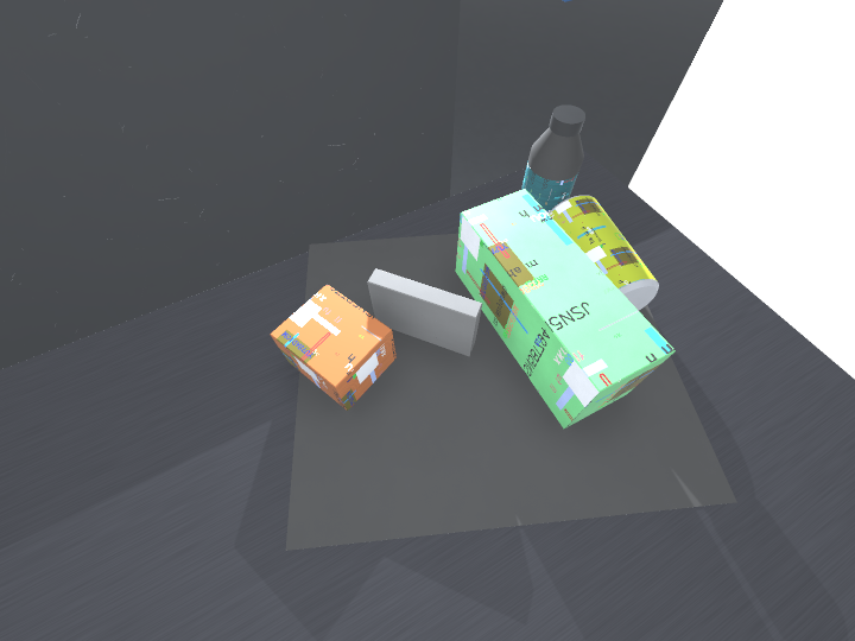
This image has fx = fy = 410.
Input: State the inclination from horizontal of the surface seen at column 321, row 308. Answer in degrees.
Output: 0°
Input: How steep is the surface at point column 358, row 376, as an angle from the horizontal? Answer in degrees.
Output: 90°
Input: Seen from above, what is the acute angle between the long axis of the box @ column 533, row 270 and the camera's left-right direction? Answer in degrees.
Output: 63°
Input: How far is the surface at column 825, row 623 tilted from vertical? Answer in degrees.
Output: 90°
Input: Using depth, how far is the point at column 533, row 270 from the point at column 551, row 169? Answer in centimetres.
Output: 12.7 centimeters
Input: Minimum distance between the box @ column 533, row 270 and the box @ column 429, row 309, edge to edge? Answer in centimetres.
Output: 2.6 centimeters
